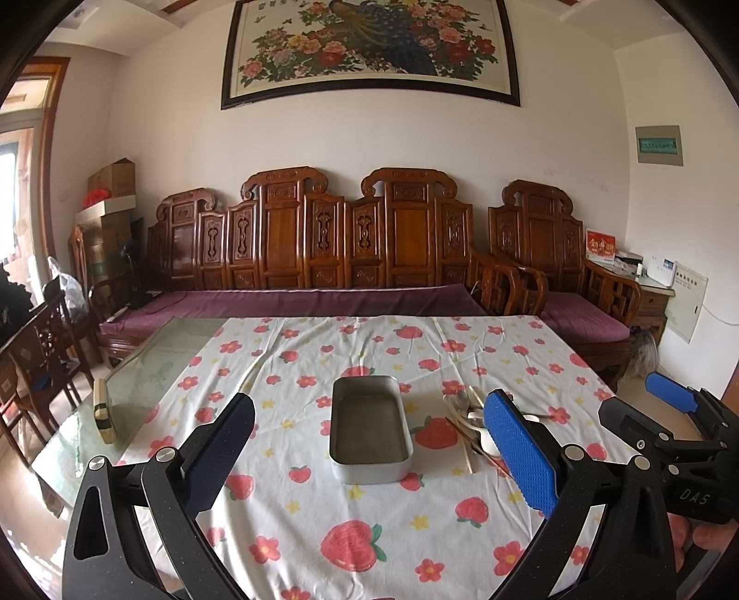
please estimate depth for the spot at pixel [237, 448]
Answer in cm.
9.2 centimeters.
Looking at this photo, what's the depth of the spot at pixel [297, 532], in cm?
29.2 centimeters.
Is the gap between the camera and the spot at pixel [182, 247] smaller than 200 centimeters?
Yep.
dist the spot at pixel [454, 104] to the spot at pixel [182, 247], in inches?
74.3 inches.
